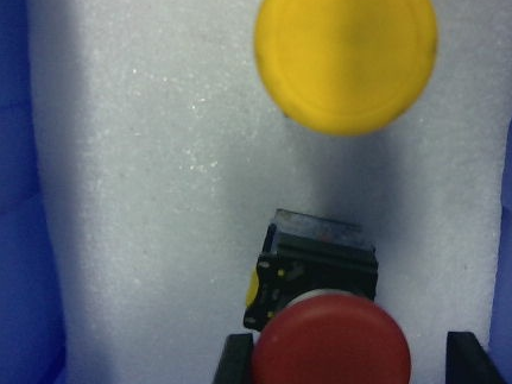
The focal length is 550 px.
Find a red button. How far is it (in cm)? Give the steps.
Position in the image: (330, 358)
Opposite edges: (253, 368), (410, 368)
Size in pixels = 410 − 253 = 157 px
Actual size ≈ 3.9 cm
Depth = focal length × actual size ÷ size in pixels = 550 × 3.9 ÷ 157 = 13.7 cm
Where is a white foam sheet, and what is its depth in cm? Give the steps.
Position in the image: (169, 153)
Opposite edges: (38, 149), (504, 149)
Size in pixels = 504 − 38 = 466 px
Actual size ≈ 16.2 cm
Depth = focal length × actual size ÷ size in pixels = 550 × 16.2 ÷ 466 = 19.1 cm
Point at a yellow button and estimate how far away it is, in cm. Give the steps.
Position in the image: (346, 27)
Opposite edges: (256, 39), (437, 39)
Size in pixels = 437 − 256 = 181 px
Actual size ≈ 3.8 cm
Depth = focal length × actual size ÷ size in pixels = 550 × 3.8 ÷ 181 = 11.5 cm
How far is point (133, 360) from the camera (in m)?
0.201
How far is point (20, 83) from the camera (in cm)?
17.7
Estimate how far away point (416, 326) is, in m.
0.207
